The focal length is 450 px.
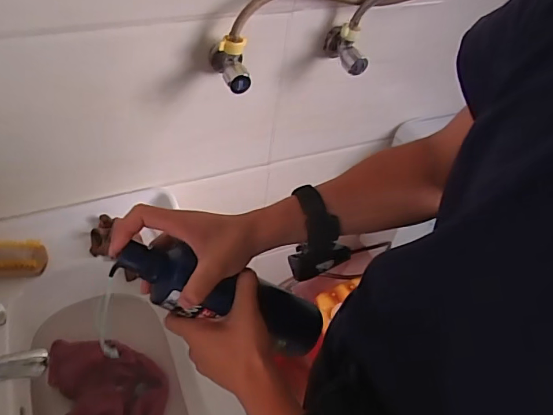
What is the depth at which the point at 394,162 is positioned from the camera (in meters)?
0.506

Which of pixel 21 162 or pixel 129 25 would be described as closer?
pixel 129 25

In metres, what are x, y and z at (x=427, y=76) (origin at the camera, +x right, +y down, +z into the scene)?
(0.309, -0.269, 0.938)

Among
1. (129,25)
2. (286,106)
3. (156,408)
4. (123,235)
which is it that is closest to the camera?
(123,235)

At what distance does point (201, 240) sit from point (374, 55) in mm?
534

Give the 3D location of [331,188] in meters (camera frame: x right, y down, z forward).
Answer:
(0.062, -0.022, 0.509)

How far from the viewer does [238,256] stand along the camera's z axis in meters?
0.447

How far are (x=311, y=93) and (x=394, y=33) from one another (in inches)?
6.83

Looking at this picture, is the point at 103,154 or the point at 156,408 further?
the point at 103,154

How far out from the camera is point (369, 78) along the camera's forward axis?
0.859 m

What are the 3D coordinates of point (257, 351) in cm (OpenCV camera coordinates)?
(-1.8, 13.6, 42.2)

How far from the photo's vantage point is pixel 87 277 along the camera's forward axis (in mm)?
727

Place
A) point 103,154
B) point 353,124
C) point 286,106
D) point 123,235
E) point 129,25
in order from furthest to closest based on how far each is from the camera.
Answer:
point 353,124 > point 286,106 > point 103,154 > point 129,25 > point 123,235

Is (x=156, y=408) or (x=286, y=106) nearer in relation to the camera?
(x=156, y=408)

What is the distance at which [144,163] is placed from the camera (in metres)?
0.763

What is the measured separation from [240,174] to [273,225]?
424 mm

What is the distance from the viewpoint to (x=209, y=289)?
0.429 metres

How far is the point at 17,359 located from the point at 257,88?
1.668 feet

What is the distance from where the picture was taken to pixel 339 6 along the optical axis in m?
0.700

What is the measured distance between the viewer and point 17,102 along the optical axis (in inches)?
23.73

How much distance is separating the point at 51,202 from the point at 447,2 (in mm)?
758

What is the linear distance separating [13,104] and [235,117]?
336 mm

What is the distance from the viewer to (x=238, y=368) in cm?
42.6
